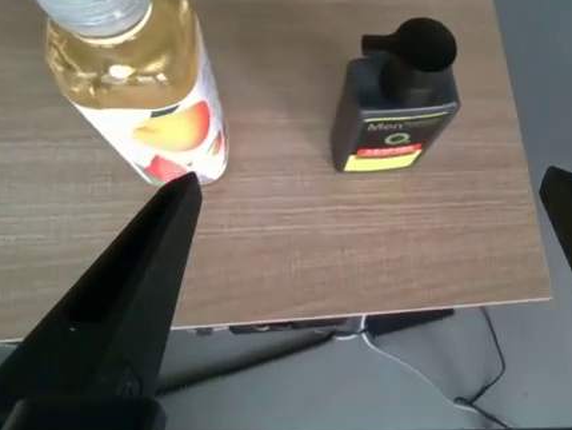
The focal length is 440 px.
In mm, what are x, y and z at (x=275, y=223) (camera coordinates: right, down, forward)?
(-6, 6, 322)

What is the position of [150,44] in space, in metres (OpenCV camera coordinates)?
(-0.058, -0.075, 0.197)

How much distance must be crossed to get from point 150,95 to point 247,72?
15.3 cm

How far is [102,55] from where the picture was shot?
0.194 meters

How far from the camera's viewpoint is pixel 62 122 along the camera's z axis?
339 mm

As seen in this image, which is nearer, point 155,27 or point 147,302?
point 147,302

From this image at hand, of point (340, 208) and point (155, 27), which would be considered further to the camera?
point (340, 208)

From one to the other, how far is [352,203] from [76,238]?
197 millimetres

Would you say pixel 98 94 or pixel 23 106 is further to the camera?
pixel 23 106

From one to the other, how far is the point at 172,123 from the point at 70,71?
50 millimetres

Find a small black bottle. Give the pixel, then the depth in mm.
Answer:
(396,103), 241 mm

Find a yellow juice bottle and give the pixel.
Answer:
(130, 75)

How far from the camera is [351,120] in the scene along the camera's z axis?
0.858ft

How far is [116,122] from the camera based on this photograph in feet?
0.726

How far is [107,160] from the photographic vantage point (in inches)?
13.24

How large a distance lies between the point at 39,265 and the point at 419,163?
11.08 inches

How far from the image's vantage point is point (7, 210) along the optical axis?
324 mm

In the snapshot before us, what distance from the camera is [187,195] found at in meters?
0.118

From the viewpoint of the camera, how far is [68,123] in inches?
13.36
